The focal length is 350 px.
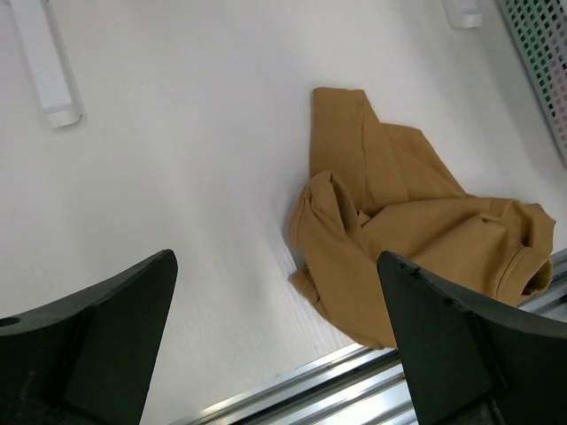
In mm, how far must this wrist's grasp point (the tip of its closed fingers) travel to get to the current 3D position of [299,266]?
236

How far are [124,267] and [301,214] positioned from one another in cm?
19.5

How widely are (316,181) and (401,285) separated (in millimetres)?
238

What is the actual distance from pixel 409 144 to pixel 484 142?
0.103 meters

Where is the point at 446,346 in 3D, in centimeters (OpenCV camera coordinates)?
(4.3, 3.5, 9.1)

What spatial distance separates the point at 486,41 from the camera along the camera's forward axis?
1.488ft

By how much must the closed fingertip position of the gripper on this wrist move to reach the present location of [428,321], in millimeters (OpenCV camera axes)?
(45, 12, -47)

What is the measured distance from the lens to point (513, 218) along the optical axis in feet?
1.277

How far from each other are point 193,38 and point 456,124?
1.115 ft

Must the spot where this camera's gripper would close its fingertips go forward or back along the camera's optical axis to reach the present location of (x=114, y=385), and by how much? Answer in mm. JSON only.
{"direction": "back", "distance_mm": 55}

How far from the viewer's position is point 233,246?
378mm

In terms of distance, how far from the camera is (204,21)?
414mm

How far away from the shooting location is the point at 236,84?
406mm

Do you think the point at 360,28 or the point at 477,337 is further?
the point at 360,28

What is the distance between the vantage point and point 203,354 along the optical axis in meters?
0.358

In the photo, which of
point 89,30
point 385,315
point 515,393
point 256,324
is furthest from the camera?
point 89,30

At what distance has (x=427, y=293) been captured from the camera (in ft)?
0.337

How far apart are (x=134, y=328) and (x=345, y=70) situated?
403mm

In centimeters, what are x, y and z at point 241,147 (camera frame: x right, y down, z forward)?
(-5.0, -7.8, 39.5)

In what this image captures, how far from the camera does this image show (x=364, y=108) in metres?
0.407

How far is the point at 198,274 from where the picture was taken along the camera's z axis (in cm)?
36.9

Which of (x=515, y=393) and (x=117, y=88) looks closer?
(x=515, y=393)

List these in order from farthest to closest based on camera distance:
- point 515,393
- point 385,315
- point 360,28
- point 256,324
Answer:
1. point 360,28
2. point 256,324
3. point 385,315
4. point 515,393

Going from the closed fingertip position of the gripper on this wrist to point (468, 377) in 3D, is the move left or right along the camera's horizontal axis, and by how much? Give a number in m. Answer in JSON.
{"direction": "right", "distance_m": 0.045}

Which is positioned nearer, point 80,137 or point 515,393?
point 515,393

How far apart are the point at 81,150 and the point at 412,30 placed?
0.430m

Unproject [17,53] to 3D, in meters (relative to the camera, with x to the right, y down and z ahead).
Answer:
(-0.300, -0.182, 0.383)
